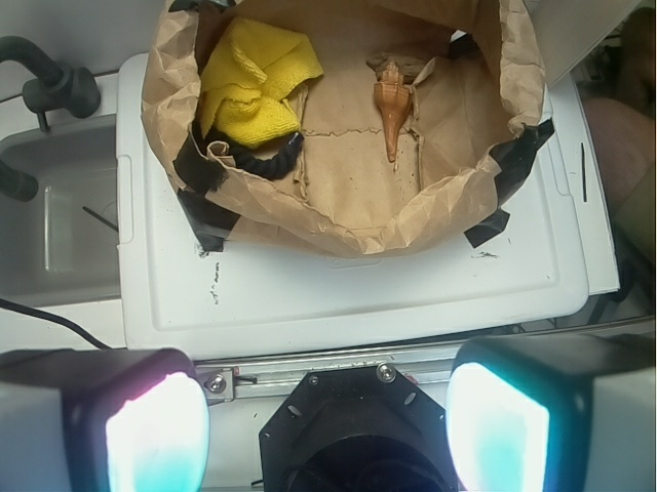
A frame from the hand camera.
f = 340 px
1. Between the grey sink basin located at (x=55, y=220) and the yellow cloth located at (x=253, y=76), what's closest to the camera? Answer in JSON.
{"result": "yellow cloth"}
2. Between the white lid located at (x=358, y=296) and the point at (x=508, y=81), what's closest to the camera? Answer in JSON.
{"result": "point at (x=508, y=81)"}
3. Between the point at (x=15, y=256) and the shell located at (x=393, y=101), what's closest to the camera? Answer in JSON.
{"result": "shell located at (x=393, y=101)"}
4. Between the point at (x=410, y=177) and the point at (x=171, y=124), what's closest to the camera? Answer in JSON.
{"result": "point at (x=171, y=124)"}
